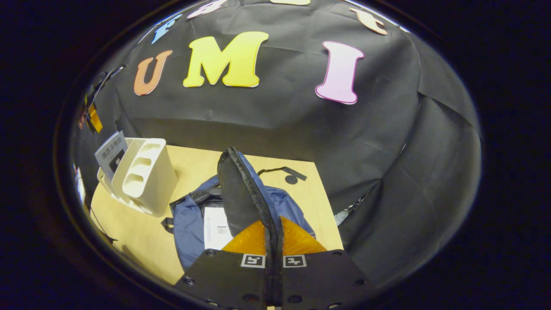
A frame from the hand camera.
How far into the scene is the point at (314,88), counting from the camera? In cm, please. 42.7 cm or so.
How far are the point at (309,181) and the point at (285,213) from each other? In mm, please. They're about 267 mm apart.
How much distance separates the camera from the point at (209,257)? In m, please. It's roughly 0.063 m from the lens.
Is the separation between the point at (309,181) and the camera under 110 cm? yes
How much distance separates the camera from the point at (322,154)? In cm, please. Estimated at 66.2 cm.
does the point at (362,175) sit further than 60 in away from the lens no
